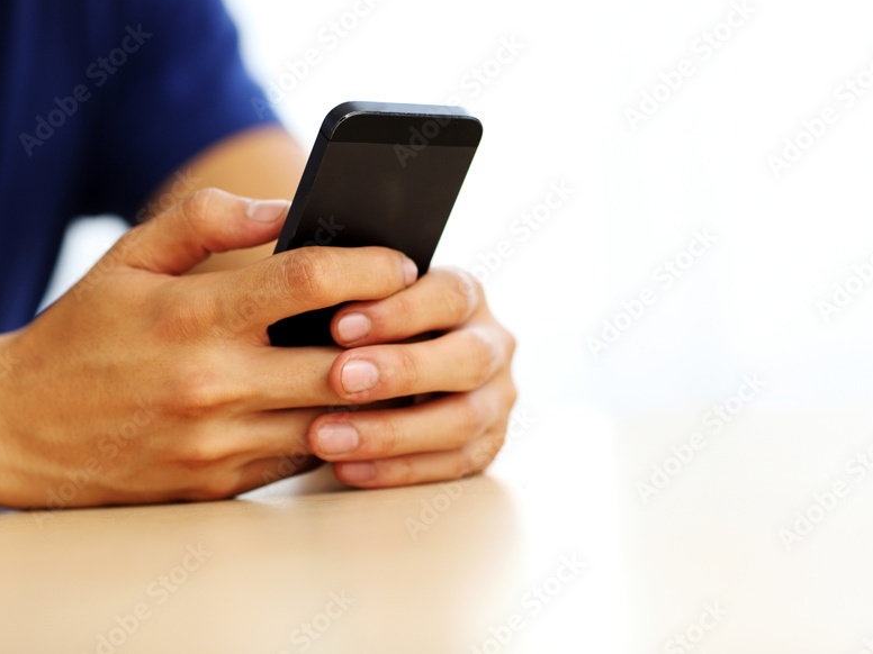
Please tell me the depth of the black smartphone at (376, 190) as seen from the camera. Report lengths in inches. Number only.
18.7

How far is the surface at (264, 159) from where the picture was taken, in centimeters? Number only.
67.3

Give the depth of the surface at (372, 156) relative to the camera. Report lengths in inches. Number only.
18.2

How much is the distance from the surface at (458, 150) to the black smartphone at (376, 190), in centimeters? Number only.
3.4

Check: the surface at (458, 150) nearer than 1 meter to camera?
Yes

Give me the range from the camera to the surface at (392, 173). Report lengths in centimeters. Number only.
47.0

